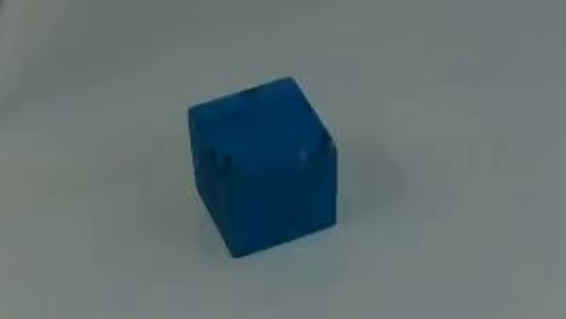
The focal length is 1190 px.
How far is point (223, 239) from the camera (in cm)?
52.9
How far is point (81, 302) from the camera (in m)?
0.509
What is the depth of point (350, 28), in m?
0.622
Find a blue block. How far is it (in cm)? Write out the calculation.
Pixel: (264, 166)
Endpoints: (241, 92), (290, 241)
Apparent size = √((290 - 241)² + (241 - 92)²) = 157 px
Actual size ≈ 6.8 cm
Depth = focal length × actual size / apparent size = 1190 × 6.8 / 157 = 51.5 cm
